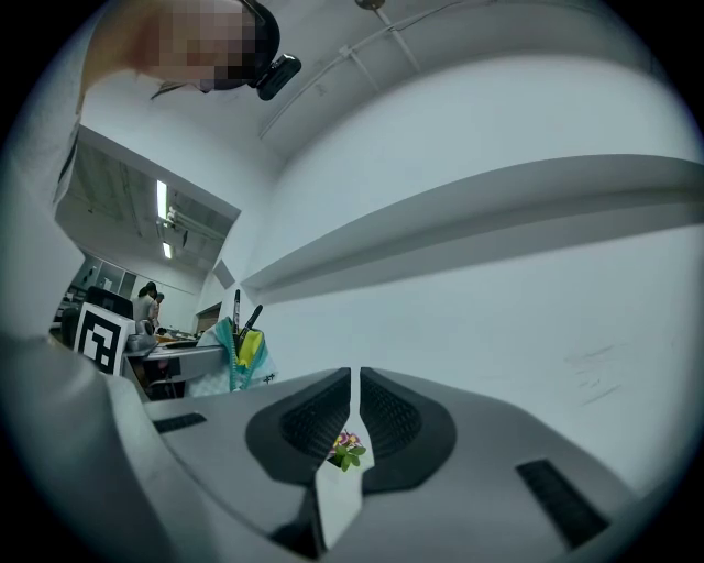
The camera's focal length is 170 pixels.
Prompt: I need to know which of the surface at (303, 199) and the surface at (503, 273) is farther from the camera.
Response: surface at (303, 199)

Prompt: Give me the direct distance from the surface at (237, 200) to the surface at (503, 273). (Unit: millimeters) Leave out the unit.
Response: 1858

Prompt: Check: the surface at (237, 200) nearer than 2000 mm to camera? True or false?
Response: true

Prompt: How far from the camera would you say the surface at (239, 222) is? (Unit: millimeters) Leave out the unit.
Response: 1232

Prompt: What's the range from the camera to the surface at (228, 159)? (Unit: millimeters) Leave out the unit.
Response: 1181

Prompt: Please tell me whether the surface at (321, 335) or the surface at (364, 217) is farther from the camera.
Response: surface at (321, 335)

Prompt: How far would I have to move to get from the surface at (239, 222) to the surface at (364, 217) in a straight line? (Unit: millimeters) Leave out the unit.
Response: 1311

